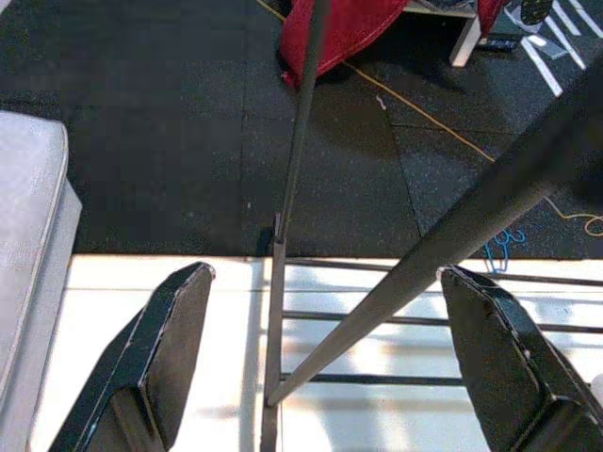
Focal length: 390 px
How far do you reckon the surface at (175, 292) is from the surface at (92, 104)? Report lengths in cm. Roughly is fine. 110 cm
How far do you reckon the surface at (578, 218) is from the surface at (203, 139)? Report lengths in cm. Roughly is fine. 101 cm
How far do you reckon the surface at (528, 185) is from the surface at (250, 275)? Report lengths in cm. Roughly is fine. 71 cm
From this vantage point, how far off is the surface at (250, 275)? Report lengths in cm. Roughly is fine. 80 cm
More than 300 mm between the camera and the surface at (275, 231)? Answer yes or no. yes
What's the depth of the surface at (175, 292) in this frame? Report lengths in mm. 88 mm
